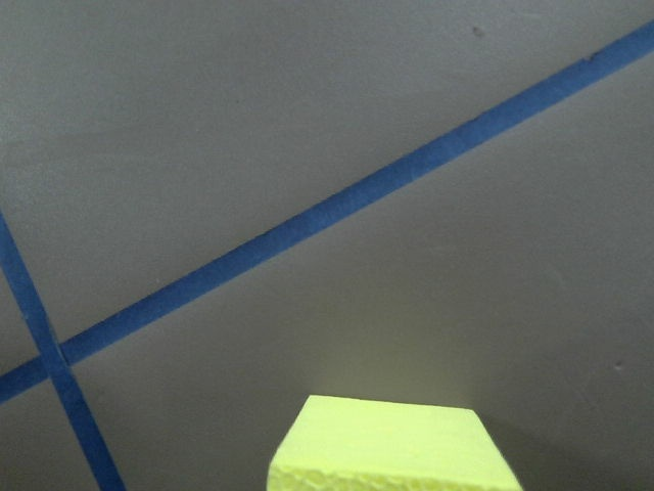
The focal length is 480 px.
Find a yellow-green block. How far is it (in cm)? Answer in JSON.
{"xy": [343, 444], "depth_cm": 12.9}
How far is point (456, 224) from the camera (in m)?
0.17
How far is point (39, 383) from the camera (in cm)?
19.0
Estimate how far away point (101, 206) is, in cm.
19.0
